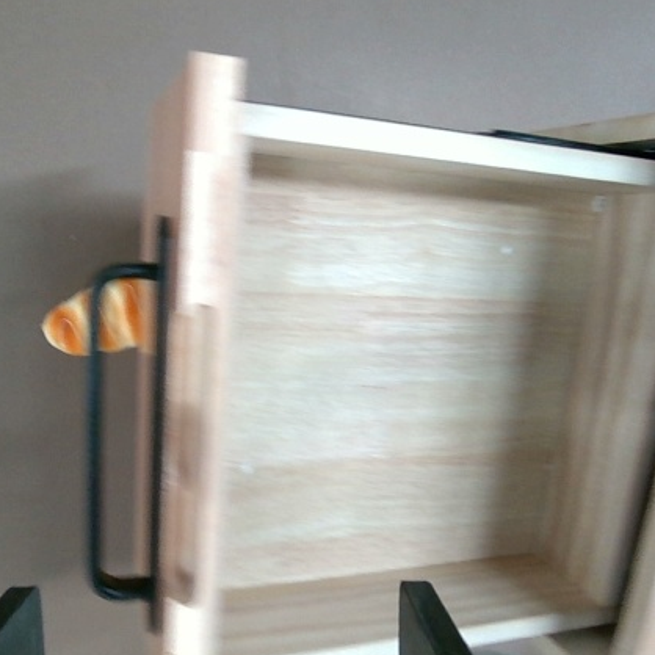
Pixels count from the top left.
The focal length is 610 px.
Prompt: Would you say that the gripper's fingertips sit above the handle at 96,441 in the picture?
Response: No

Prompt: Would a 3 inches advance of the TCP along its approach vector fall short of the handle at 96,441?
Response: Yes

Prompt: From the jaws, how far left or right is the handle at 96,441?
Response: Left 2.6 inches

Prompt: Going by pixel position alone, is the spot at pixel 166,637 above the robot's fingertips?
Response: No

